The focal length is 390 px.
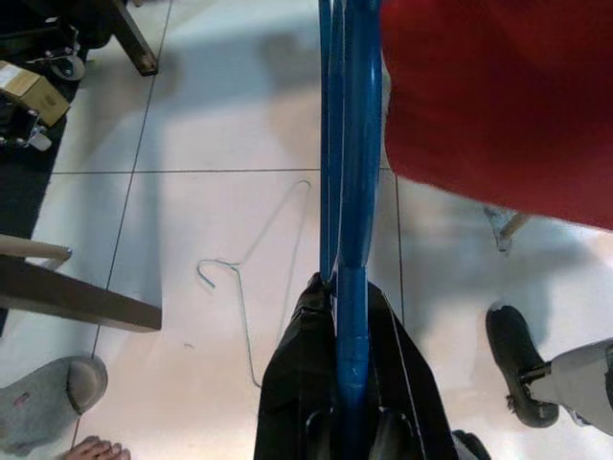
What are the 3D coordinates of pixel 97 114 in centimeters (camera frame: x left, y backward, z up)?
(49.0, -89.5, 26.8)

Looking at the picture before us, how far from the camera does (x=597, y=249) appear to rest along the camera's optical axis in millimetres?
697

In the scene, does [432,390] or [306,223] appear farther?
[306,223]

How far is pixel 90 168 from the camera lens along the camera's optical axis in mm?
852

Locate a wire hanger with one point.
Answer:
(250, 278)

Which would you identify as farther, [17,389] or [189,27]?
[189,27]

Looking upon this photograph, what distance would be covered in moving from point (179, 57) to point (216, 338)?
2.186ft

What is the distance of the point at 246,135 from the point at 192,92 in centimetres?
18.0

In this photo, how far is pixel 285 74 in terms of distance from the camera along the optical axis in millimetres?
886

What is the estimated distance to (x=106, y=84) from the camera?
0.92m

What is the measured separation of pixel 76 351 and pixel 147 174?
372 millimetres

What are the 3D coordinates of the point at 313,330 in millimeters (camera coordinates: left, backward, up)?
(-1, -78, -20)

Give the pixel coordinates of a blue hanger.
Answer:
(350,144)

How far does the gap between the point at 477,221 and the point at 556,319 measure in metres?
0.21

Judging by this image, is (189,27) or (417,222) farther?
(189,27)

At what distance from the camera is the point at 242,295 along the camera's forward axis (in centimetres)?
71.7

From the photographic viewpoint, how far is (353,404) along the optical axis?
0.214 ft

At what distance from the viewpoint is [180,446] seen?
2.108 feet

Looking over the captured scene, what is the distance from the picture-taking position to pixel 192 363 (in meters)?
0.68
